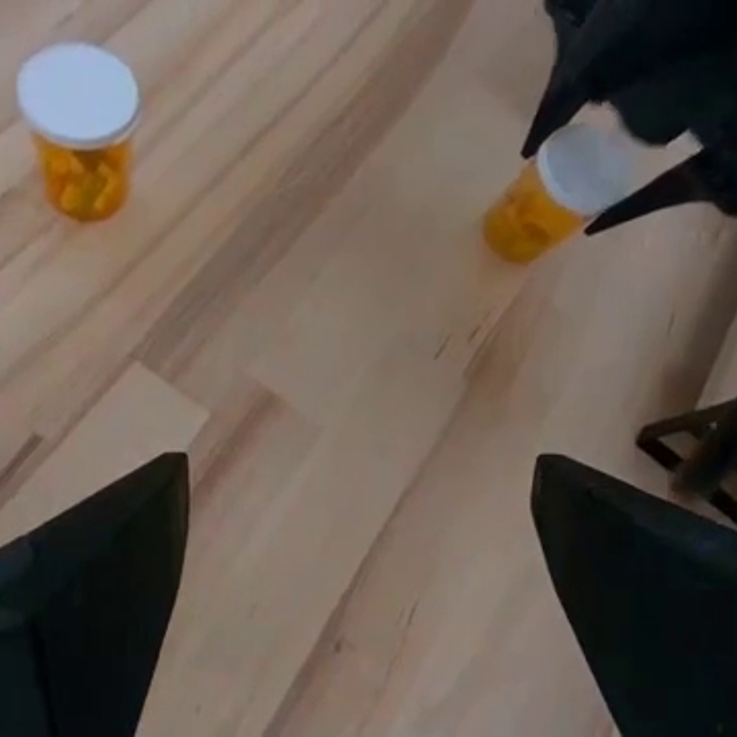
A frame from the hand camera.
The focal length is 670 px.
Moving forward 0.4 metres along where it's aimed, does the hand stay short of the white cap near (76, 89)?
Nope.
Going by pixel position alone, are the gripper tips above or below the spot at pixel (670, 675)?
Above.
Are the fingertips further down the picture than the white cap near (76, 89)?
Yep.
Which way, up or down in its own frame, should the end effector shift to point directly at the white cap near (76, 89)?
Up.
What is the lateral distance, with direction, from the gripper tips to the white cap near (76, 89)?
Left 102 millimetres.
